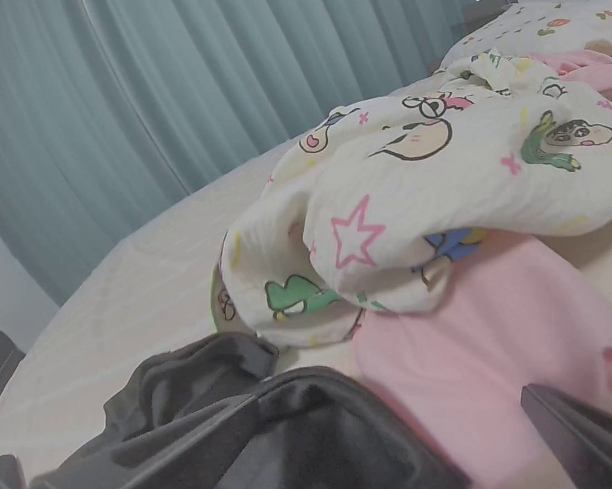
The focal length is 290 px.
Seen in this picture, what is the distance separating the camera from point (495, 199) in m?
0.072

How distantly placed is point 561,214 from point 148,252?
72.7 centimetres

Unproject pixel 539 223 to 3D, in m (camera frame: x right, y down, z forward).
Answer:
(0.074, -0.008, 0.073)

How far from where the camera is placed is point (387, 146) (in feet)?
0.325

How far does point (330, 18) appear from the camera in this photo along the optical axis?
110.4 cm

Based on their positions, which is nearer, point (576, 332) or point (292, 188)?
point (576, 332)

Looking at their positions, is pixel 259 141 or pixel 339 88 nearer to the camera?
pixel 339 88

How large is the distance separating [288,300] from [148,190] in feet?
5.512

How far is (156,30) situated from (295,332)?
63.52 inches

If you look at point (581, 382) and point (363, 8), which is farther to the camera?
point (363, 8)

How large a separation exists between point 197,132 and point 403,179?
1.517 m

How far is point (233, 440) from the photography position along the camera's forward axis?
0.254 feet

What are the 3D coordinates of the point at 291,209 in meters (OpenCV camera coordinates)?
(-0.006, -0.015, 0.122)

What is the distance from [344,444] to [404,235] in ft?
0.252

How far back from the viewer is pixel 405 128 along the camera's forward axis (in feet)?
0.363

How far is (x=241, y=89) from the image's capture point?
1282 millimetres

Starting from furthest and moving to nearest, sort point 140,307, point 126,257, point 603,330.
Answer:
point 126,257 → point 140,307 → point 603,330

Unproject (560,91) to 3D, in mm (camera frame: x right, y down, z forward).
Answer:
(138, -92, 111)

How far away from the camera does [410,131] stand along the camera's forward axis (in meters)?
0.101

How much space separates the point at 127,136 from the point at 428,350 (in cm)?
173.4

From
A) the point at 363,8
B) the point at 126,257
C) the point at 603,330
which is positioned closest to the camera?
the point at 603,330

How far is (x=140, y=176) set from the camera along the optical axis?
150.0 centimetres

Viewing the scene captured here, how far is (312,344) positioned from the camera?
0.470 ft
